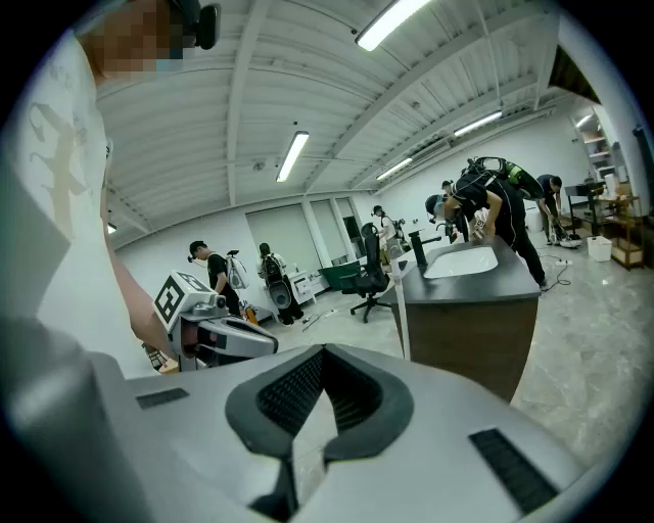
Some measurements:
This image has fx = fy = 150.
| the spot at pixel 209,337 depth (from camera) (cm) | 16 |
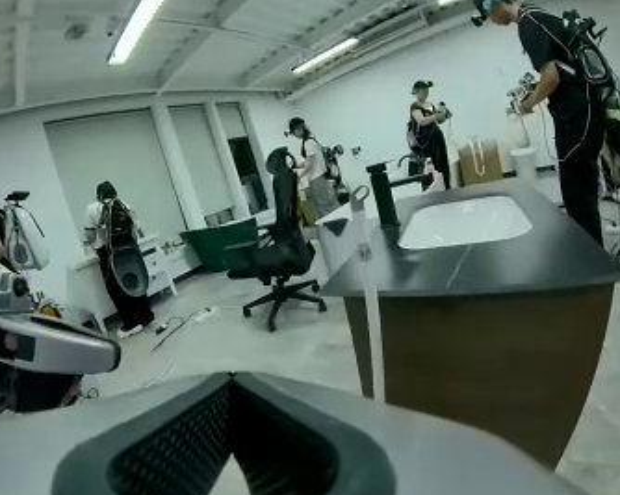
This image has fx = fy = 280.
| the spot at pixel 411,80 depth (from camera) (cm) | 424 |
